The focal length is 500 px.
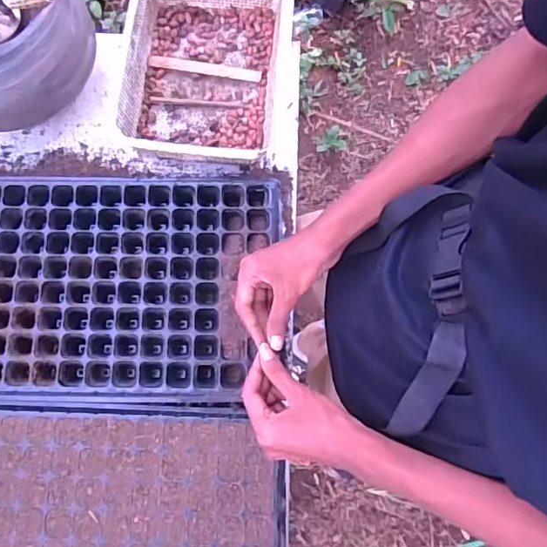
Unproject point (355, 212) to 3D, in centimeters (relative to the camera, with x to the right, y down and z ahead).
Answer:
(7.4, -5.8, 46.6)

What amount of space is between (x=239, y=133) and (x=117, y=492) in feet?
1.55

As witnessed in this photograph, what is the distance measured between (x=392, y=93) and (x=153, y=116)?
101.2cm

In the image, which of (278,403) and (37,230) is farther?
(37,230)

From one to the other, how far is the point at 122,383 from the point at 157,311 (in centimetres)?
9.3

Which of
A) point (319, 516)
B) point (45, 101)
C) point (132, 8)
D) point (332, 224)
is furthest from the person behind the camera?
point (319, 516)

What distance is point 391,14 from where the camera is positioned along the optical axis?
1.41 meters

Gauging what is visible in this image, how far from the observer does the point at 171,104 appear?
687 millimetres

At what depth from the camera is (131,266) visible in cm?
63.1

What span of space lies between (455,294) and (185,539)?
0.41m

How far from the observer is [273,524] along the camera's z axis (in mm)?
587

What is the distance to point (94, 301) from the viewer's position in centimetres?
59.5

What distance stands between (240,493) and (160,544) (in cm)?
10.2

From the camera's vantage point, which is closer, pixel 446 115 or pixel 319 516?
pixel 446 115

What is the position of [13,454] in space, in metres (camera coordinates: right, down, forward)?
(-0.299, 0.206, 0.561)

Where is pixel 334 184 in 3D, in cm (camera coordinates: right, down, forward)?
(17.2, -26.1, 144.6)

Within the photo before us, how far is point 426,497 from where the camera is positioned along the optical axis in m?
0.43

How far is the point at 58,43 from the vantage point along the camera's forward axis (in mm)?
552

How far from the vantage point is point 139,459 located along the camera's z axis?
0.58 metres

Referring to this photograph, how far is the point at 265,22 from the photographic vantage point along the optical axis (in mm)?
715

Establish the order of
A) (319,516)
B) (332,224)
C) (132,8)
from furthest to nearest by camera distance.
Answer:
(319,516), (132,8), (332,224)

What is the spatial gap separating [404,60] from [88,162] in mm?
1180

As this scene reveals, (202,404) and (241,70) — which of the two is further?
(241,70)
